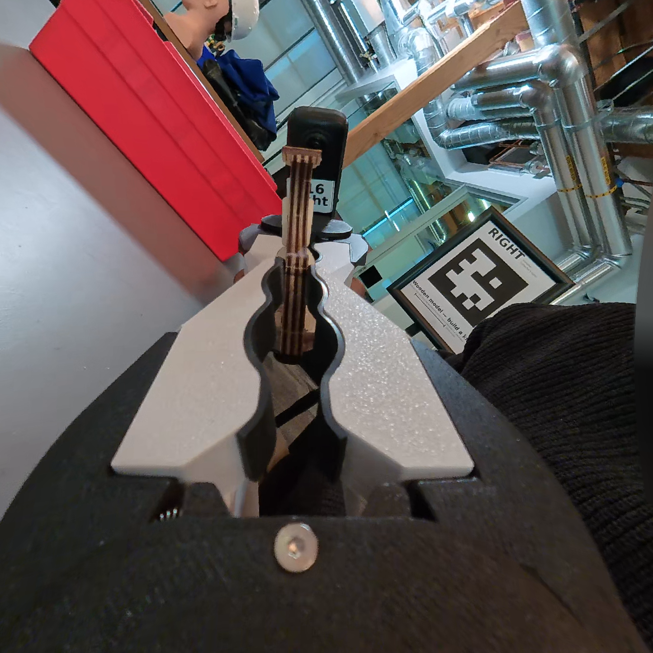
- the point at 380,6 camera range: 3902 millimeters
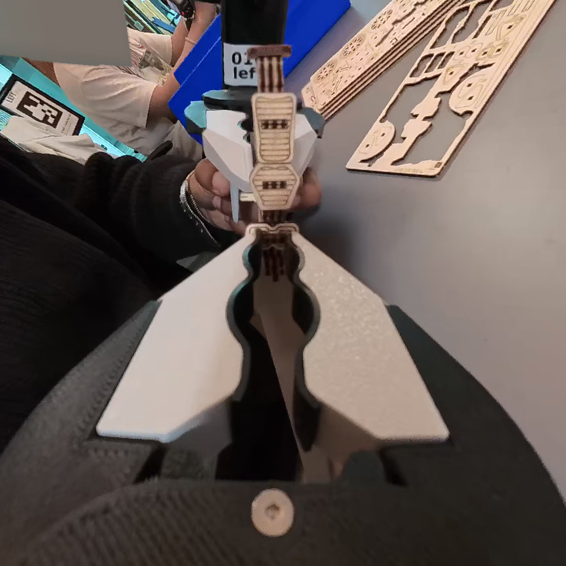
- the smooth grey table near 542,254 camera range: 163 millimeters
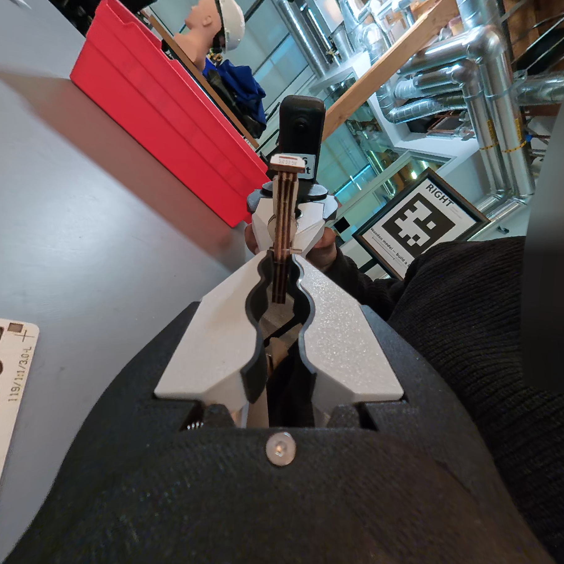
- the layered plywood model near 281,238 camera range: 133 millimeters
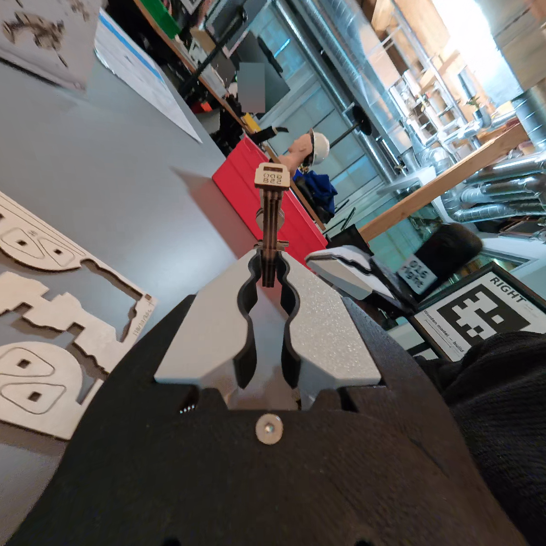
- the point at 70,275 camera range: 132 millimeters
